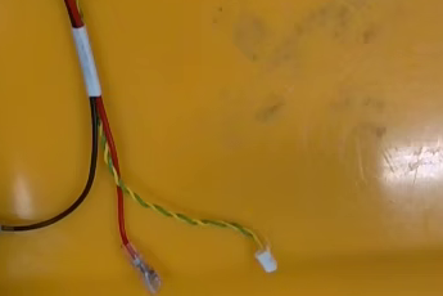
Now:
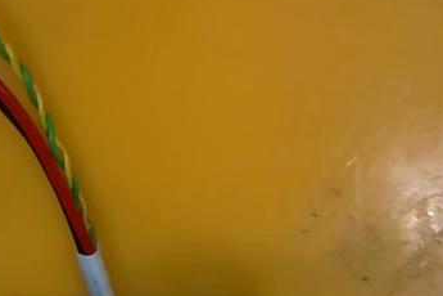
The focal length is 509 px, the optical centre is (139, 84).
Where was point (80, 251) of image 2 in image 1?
[73, 25]
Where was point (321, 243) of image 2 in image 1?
[226, 30]
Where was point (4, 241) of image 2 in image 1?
[26, 20]
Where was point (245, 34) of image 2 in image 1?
out of view
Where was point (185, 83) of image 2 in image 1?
out of view
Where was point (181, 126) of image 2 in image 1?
out of view
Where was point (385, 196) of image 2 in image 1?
out of view
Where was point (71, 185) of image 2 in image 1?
out of view
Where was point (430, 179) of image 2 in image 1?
out of view
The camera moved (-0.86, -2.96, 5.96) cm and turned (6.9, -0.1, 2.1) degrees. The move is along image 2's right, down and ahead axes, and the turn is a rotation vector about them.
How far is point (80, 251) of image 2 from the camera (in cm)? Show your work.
Same point in image 1: (73, 25)
Lens distortion: small
With the camera's turn undone = (73, 25) rotated by (-6.9, 0.1, -2.1) degrees = (73, 89)
Shift in y = 89 - 251 = -162 px
Pixels from centre = 89 - 84 = 5 px
Depth = (focal length × move down - pixels from centre × move ahead) / shift = (509 × (-2.96) - 5 × 5.96) / (-162) = (-1506.64 - 29.8) / (-162) = -1536.44 / (-162) = 9.5 cm
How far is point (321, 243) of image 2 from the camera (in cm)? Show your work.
Same point in image 1: (226, 30)
Lens distortion: small
With the camera's turn undone = (226, 30) rotated by (-6.9, 0.1, -2.1) degrees = (225, 88)
Shift in y = 88 - 243 = -155 px
Pixels from centre = 88 - 84 = 4 px
Depth = (focal length × move down - pixels from centre × move ahead) / shift = (509 × (-2.96) - 4 × 5.96) / (-155) = (-1506.64 - 23.84) / (-155) = -1530.48 / (-155) = 9.9 cm
